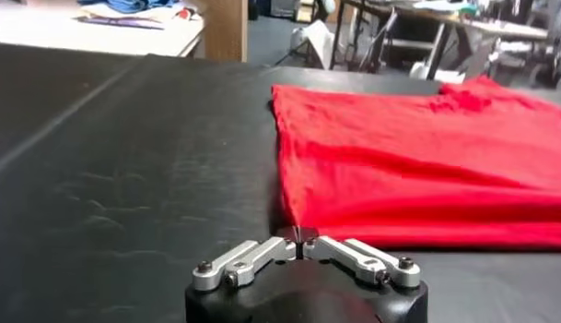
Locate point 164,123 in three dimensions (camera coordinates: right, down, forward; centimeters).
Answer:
(-13.2, -4.4, 34.6)

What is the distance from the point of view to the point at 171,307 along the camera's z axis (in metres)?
0.168

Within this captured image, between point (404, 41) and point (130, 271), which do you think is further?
point (404, 41)

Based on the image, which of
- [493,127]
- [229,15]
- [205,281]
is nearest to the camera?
[205,281]

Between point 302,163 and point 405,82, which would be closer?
point 302,163

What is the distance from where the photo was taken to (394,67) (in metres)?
3.560

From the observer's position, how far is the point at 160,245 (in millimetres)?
203

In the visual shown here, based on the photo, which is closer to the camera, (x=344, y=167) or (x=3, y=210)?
(x=3, y=210)

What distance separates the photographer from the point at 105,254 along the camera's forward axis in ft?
0.633

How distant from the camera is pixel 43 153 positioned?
0.905ft

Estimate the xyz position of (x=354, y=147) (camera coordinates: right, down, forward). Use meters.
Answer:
(0.076, -0.015, 0.310)

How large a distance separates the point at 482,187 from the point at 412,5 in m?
2.030

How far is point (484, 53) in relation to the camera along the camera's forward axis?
5.088 feet

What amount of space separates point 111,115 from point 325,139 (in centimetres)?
24.6

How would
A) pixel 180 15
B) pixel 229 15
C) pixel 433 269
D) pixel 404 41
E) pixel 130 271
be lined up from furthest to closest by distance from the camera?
1. pixel 404 41
2. pixel 229 15
3. pixel 180 15
4. pixel 433 269
5. pixel 130 271

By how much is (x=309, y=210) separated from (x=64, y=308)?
0.173m

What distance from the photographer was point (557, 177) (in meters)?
0.320

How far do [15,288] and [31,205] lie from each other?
0.247 feet

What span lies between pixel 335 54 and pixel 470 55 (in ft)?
4.103

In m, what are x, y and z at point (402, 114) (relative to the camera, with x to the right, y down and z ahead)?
(0.168, -0.064, 0.415)

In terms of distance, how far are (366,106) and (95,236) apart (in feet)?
1.149

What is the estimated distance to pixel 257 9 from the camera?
534.5 cm

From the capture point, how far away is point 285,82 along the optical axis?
49.5 centimetres
